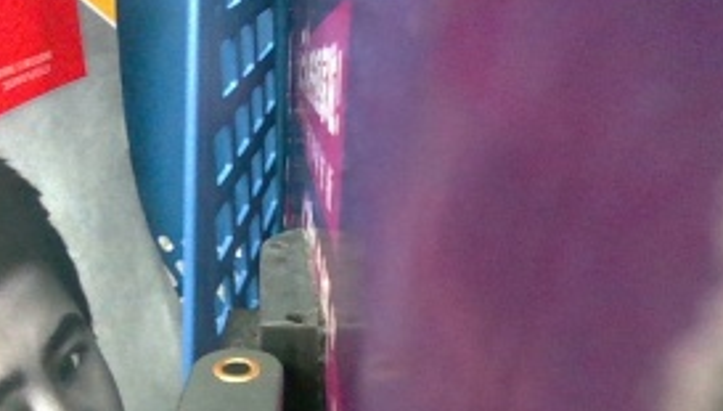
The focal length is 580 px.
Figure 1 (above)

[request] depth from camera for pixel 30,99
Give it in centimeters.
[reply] 15.9 cm
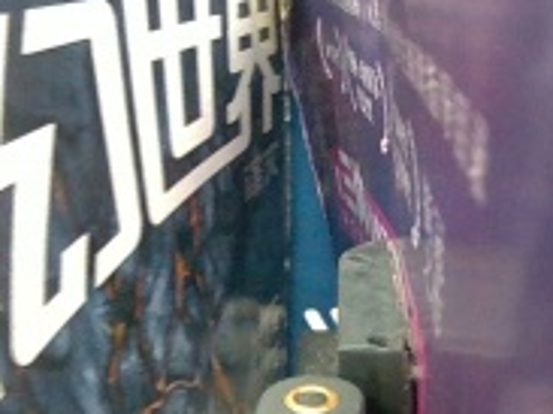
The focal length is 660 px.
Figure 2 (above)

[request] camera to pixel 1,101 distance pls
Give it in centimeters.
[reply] 8.3 cm
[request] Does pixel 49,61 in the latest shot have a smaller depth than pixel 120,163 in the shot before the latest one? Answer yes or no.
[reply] Yes
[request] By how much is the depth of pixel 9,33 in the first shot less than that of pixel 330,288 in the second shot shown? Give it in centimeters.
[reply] 7.7 cm
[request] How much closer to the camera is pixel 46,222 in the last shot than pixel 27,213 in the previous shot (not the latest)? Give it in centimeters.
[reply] 6.7 cm
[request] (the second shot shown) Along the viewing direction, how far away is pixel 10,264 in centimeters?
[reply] 8.5 cm
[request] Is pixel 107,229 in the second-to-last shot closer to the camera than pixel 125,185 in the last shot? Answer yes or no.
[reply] No
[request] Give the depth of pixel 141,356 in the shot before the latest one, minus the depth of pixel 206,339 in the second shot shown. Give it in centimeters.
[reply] 4.9 cm
